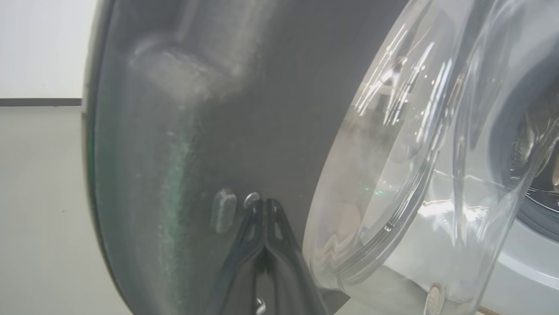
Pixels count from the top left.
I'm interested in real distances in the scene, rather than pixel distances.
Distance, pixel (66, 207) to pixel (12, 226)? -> Roughly 4.8 inches in a straight line.
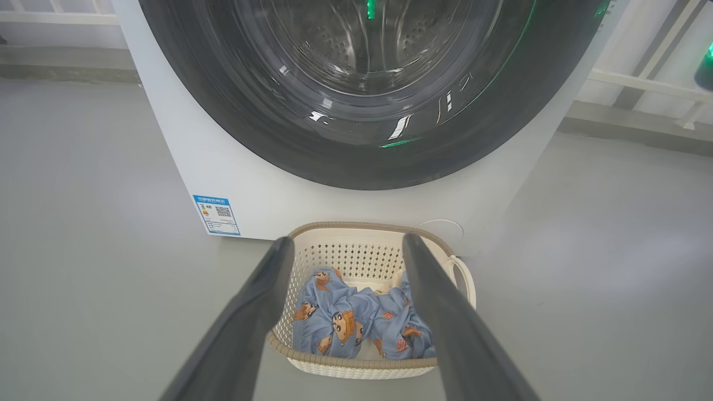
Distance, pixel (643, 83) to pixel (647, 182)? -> Roughly 20.2 inches in a straight line.
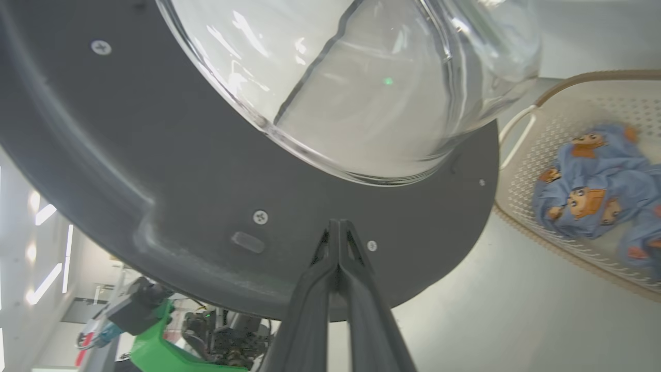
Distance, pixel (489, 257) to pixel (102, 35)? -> Roughly 23.8 inches in a straight line.
